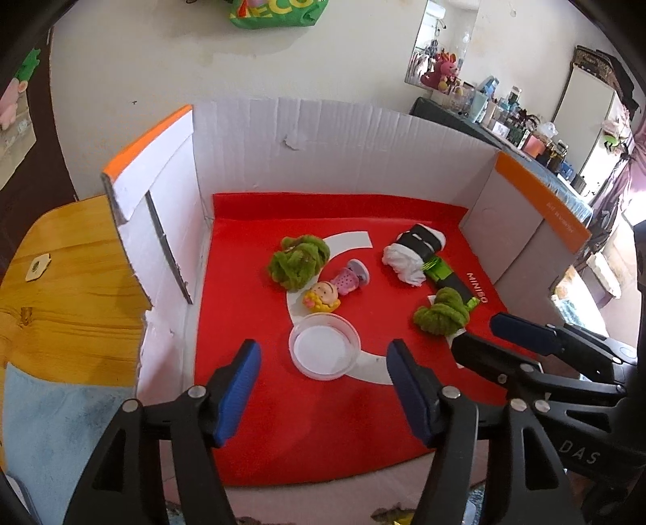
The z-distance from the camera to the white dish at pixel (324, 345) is 145 mm.
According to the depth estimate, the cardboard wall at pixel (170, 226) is 115 mm from the camera.
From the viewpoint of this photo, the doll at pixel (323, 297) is 151 mm away.
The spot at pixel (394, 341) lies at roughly 110 mm from the camera.
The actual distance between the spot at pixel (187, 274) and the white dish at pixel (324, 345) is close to 99 mm.
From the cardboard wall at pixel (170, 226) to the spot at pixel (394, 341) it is 131 mm.
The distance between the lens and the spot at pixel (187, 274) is 144 mm.
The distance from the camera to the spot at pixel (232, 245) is 186 mm.
